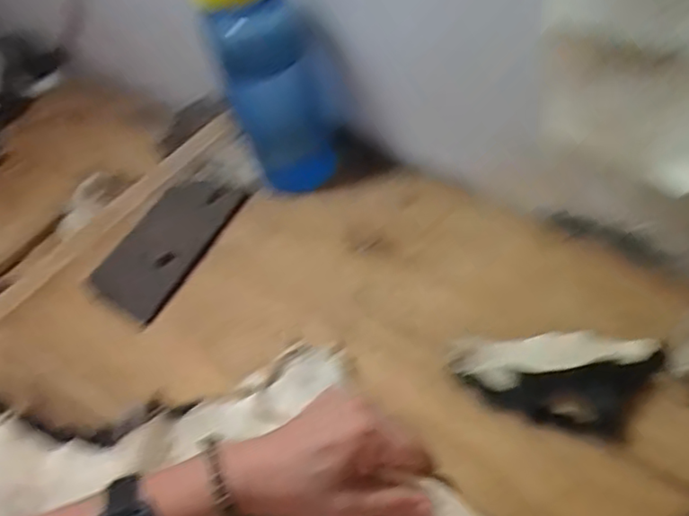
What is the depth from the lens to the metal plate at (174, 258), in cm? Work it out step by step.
Edges: (215, 183), (114, 308)
Actual span across the line of sight ≈ 15.2 cm
Span in the image = √((215 − 114)² + (308 − 183)²) = 161 px
Focal length ≈ 600 px
Depth = focal length × actual span / span in the image = 600 × 15.2 / 161 = 56.6 cm
